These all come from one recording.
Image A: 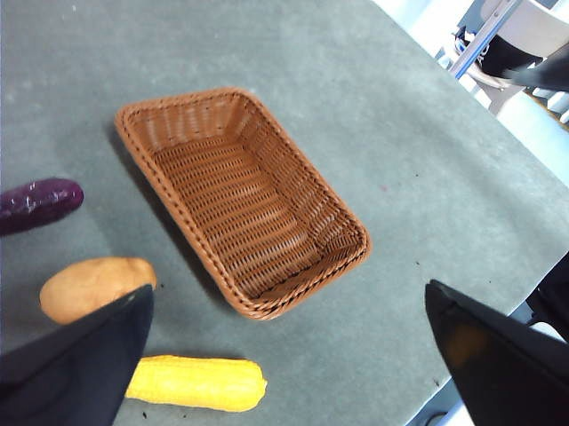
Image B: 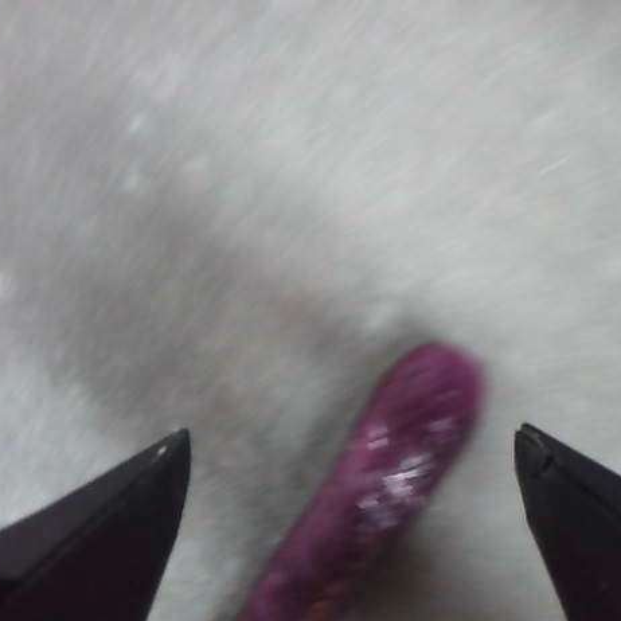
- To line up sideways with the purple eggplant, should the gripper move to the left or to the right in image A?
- left
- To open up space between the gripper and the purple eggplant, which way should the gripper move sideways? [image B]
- left
